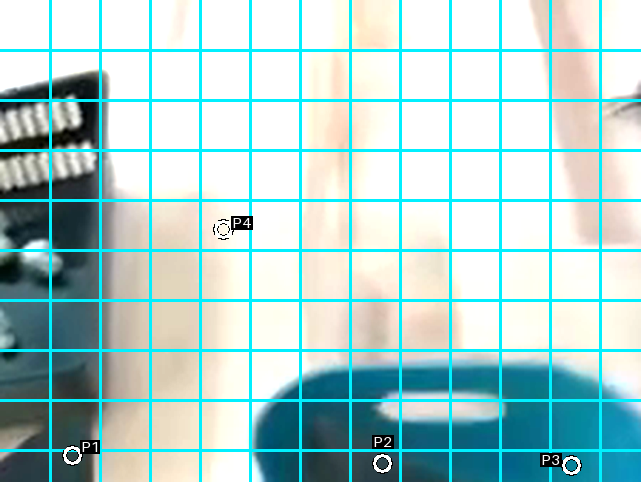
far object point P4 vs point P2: point P4
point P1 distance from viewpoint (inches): 3.5
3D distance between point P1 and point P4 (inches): 12.0
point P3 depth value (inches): 11.0
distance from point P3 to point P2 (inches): 8.0
